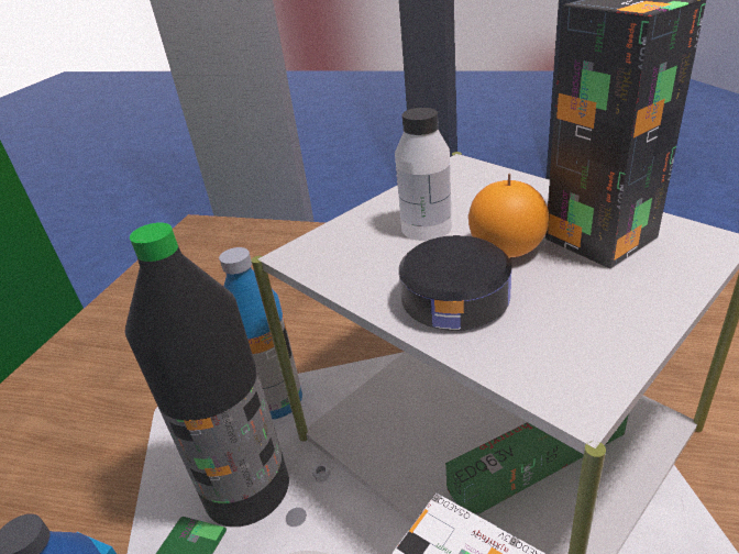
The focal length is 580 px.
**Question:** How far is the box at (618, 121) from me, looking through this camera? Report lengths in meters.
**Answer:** 0.398 meters.

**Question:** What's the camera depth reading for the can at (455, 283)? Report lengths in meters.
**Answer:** 0.407 meters.

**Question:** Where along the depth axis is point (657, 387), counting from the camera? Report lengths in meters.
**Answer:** 0.663 meters.

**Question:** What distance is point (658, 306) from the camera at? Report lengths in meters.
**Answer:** 0.415 meters.

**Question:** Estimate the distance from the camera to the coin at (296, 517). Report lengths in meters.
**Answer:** 0.582 meters.

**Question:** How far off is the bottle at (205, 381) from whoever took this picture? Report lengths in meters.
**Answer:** 0.477 meters.

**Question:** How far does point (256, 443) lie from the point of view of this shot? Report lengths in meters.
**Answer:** 0.542 meters.

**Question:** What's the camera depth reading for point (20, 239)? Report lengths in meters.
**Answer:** 1.640 meters.

